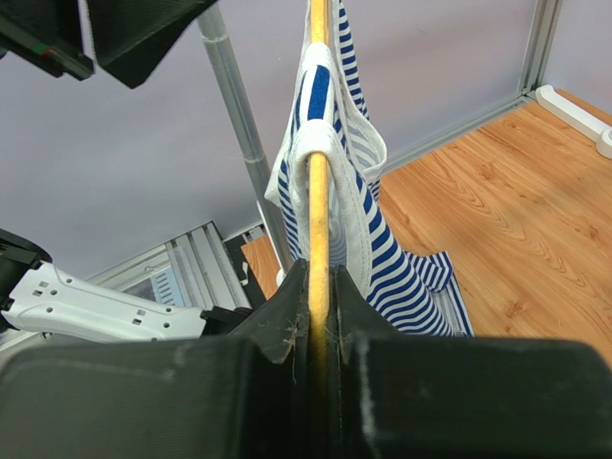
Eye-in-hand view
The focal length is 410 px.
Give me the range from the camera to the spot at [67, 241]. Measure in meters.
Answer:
about 0.655 m
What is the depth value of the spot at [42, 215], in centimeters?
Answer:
about 61.0 cm
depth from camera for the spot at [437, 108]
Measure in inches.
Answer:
about 31.9 in
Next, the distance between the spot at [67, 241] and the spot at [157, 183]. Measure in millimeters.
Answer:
about 167 mm
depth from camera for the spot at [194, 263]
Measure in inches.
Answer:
about 27.6 in
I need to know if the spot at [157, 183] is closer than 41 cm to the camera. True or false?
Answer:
false
